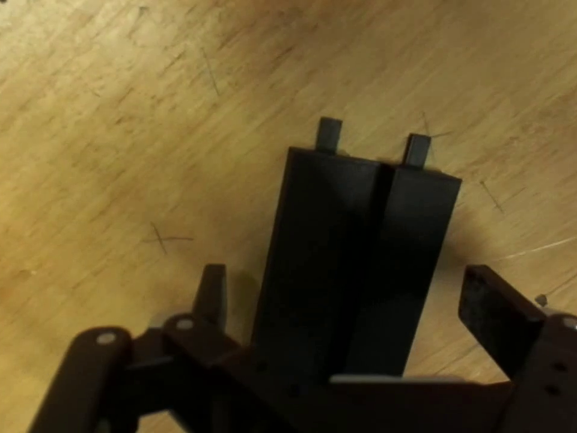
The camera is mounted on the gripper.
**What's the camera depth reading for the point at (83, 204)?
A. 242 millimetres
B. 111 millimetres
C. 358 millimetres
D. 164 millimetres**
D

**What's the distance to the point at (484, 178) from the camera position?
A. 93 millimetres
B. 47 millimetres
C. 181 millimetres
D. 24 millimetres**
C

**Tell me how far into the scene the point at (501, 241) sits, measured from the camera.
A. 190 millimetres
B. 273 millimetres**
A

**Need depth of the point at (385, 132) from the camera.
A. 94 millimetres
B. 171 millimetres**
B

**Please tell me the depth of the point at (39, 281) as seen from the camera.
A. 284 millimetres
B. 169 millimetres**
B

